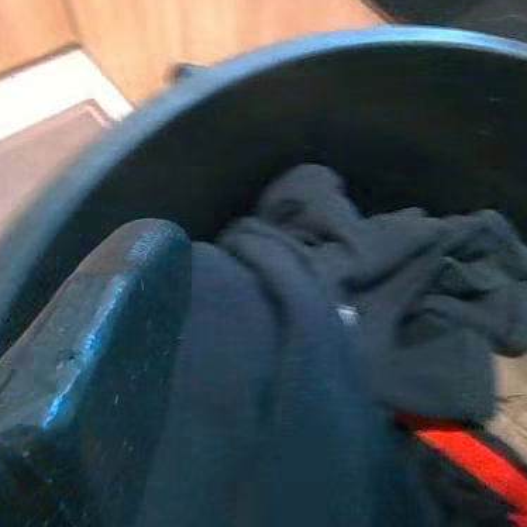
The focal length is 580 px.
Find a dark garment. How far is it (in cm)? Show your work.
Pixel: (450, 290)
Edges: (297, 168), (491, 356)
Size in pixels = sqrt((491 - 297)**2 + (356 - 168)**2) = 270 px
Physical size ~ 12.9 cm
Depth = focal length * physical size / size in pixels = 580 * 12.9 / 270 = 27.7 cm
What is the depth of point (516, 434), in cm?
27.3
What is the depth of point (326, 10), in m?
0.59
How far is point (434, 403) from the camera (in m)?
0.26
